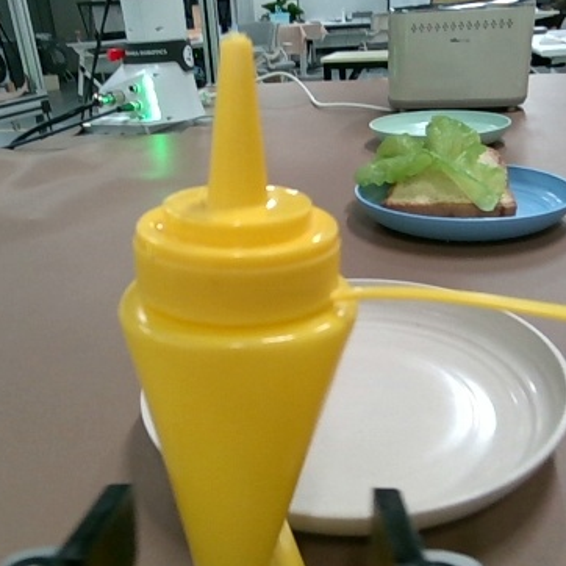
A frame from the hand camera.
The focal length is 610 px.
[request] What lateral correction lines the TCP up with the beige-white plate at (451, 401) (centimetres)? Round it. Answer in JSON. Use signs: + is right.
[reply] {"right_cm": 9}
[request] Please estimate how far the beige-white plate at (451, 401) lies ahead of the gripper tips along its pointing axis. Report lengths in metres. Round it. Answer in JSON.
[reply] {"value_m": 0.13}
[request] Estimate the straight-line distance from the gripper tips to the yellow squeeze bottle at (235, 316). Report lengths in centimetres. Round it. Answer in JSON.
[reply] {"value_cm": 9}
